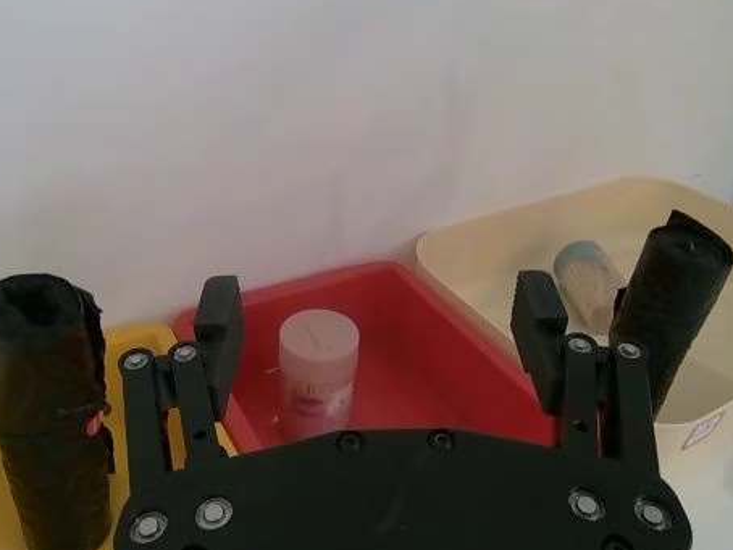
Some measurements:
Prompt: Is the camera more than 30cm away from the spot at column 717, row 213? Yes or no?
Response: yes

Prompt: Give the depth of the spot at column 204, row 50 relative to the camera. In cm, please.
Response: around 34.8cm

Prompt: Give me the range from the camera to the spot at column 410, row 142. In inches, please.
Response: around 18.9in

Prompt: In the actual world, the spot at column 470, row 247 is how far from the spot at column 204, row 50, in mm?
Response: around 318mm

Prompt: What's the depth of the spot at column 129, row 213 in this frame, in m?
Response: around 0.376m

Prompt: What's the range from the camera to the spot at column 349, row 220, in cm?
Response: around 48.3cm

